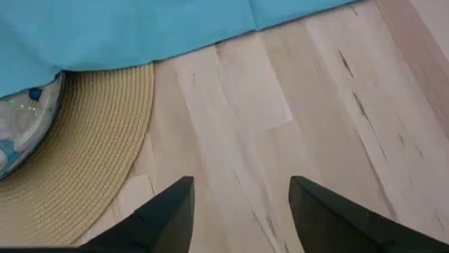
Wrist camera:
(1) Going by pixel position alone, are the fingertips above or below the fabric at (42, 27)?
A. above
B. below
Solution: B. below
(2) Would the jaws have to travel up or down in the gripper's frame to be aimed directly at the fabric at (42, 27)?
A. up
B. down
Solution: A. up
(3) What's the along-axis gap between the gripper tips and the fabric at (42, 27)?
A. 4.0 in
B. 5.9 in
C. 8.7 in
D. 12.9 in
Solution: C. 8.7 in
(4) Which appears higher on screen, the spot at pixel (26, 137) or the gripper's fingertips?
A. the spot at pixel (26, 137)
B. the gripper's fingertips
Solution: A. the spot at pixel (26, 137)
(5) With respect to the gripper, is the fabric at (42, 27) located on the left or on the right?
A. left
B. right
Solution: A. left
